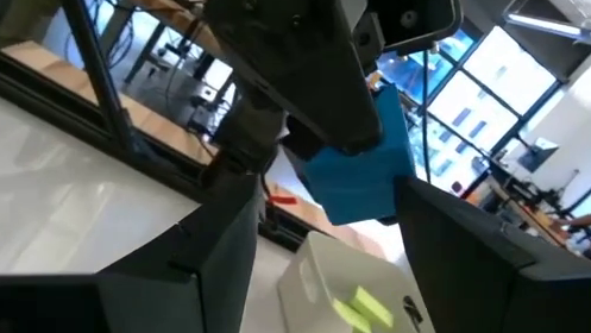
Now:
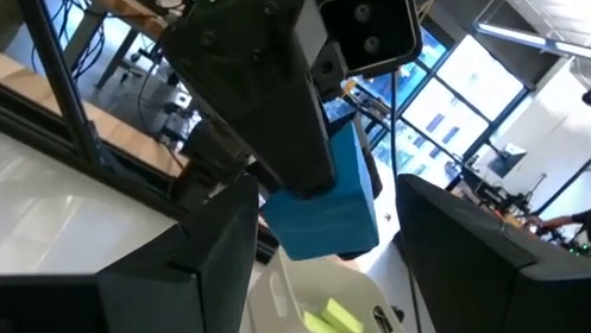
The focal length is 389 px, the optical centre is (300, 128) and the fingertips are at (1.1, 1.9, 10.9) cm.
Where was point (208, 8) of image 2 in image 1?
out of view
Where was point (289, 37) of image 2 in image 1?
[331, 0]
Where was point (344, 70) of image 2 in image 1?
[381, 43]
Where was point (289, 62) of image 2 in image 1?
[331, 24]
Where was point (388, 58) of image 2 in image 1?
[425, 33]
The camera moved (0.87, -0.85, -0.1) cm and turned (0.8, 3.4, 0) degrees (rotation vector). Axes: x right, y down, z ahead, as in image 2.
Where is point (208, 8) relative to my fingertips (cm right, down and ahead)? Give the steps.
Match in image 1: out of view, so can't triangulate
Depth by eye ≈ 13.4 cm
Right of the camera = (x - centre x) · depth / focal length = (208 - 300) · 13.4 / 389 = -3.2 cm
Down from the camera = (y - centre y) · depth / focal length = (8 - 128) · 13.4 / 389 = -4.1 cm
Offset = (right, down, depth) - fingertips = (-3.2, -4.1, 13.4) - (1.1, 1.9, 10.9) = (-4.3, -6.0, 2.5) cm
Between the fingers? no
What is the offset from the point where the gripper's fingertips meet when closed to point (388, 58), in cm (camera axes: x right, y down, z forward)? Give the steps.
Match in image 1: (425, 33)
Lens distortion: small, but the parallax is too slight for a reliable depth
Depth by eye ≈ 20.2 cm
Right of the camera = (x - centre x) · depth / focal length = (388 - 300) · 20.2 / 389 = 4.6 cm
Down from the camera = (y - centre y) · depth / focal length = (58 - 128) · 20.2 / 389 = -3.6 cm
Offset = (right, down, depth) - fingertips = (4.6, -3.6, 20.2) - (1.1, 1.9, 10.9) = (3.5, -5.5, 9.3) cm
Between the fingers? no
